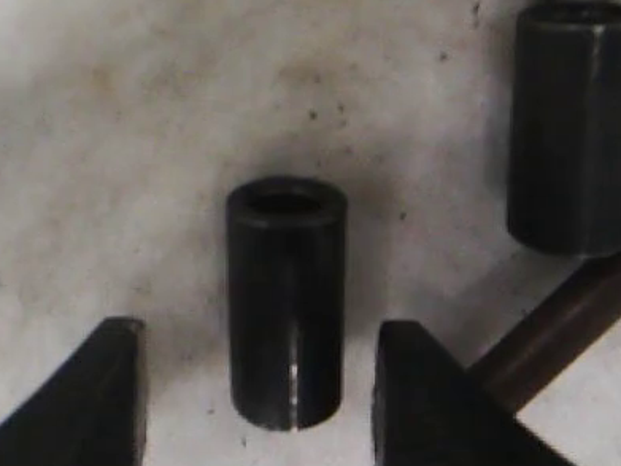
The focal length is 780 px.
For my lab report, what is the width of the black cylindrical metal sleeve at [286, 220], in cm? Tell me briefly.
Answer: Maybe 1.6 cm.
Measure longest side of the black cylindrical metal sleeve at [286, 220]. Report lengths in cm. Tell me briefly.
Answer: It's about 3.7 cm long.
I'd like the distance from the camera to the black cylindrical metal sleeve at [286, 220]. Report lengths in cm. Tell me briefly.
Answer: It's about 10.7 cm away.
